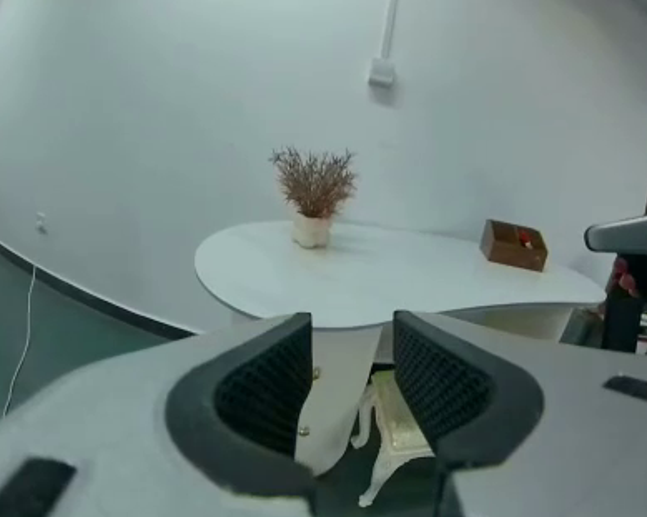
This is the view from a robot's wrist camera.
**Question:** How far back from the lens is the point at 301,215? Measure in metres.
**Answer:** 0.639

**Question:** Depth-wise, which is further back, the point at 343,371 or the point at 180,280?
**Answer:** point at 180,280

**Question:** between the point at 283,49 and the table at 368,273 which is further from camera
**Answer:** point at 283,49

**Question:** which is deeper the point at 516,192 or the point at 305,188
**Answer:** point at 516,192

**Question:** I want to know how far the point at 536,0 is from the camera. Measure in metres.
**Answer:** 0.515

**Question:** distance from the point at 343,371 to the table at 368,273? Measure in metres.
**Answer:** 0.239

